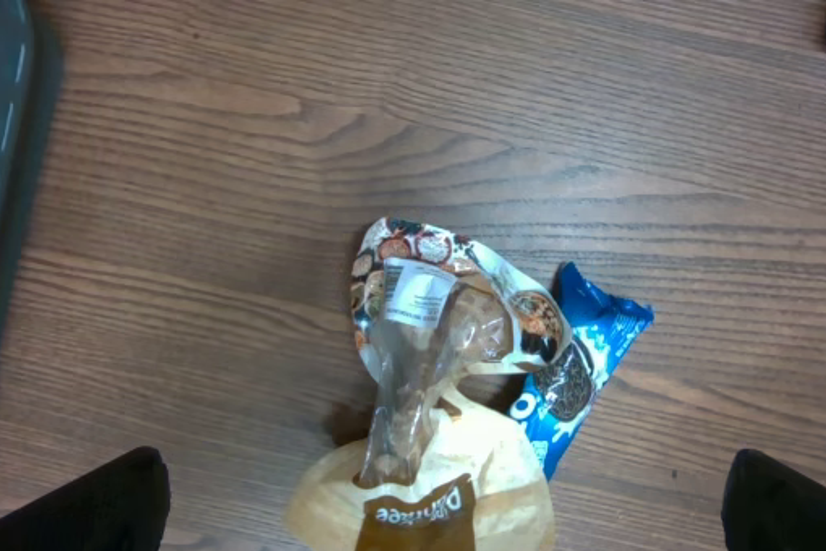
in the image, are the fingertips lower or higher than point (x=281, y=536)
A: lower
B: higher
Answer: B
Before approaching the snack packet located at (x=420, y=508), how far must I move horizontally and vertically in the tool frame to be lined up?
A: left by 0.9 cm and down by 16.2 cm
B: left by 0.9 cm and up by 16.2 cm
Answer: A
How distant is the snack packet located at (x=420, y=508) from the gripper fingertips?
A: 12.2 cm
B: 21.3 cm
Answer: B
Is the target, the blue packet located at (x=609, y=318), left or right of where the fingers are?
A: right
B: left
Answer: A
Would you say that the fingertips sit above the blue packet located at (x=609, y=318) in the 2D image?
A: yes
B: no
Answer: B
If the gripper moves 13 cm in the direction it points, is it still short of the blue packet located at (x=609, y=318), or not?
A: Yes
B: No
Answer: A
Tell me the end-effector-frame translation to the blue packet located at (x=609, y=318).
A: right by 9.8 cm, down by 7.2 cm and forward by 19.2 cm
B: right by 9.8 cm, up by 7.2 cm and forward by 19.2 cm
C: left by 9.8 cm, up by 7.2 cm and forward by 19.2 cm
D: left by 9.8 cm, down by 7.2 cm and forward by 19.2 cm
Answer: A
